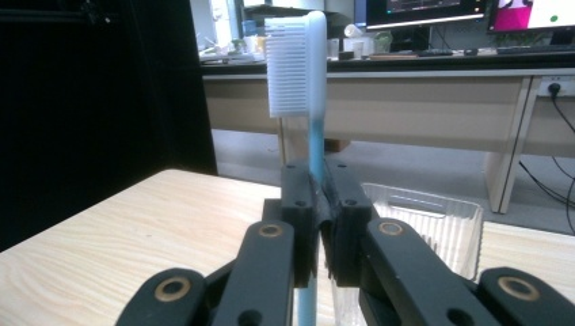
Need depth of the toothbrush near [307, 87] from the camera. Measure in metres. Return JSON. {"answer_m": 0.095}
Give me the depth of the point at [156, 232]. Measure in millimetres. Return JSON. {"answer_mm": 457}
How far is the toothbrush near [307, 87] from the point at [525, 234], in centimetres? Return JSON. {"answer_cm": 43.8}
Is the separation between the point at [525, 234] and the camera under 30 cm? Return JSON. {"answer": false}
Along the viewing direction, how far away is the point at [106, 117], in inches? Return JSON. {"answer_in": 52.8}
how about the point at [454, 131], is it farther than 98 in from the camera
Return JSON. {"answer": false}
